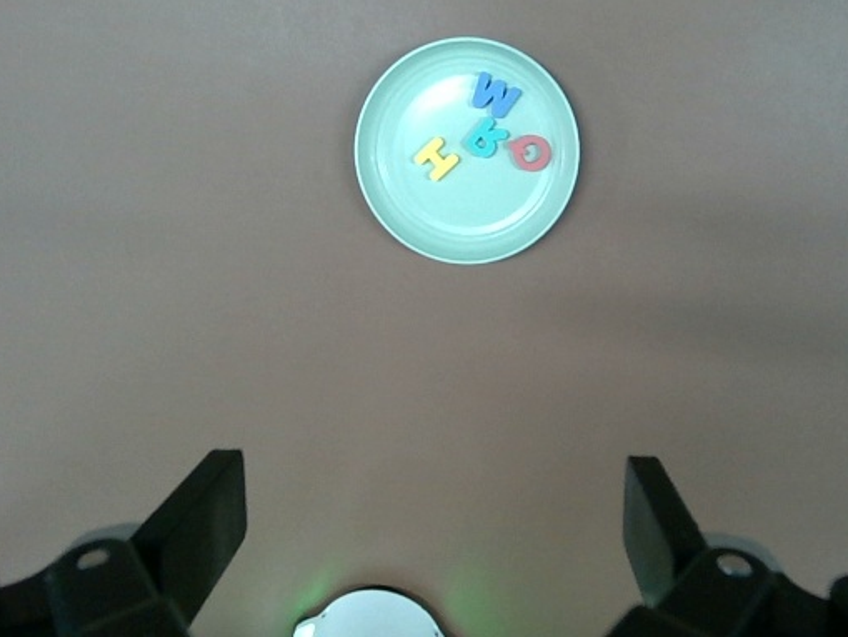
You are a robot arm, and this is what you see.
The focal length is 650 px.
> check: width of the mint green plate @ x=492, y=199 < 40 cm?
yes
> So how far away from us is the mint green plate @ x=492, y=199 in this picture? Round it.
~60 cm
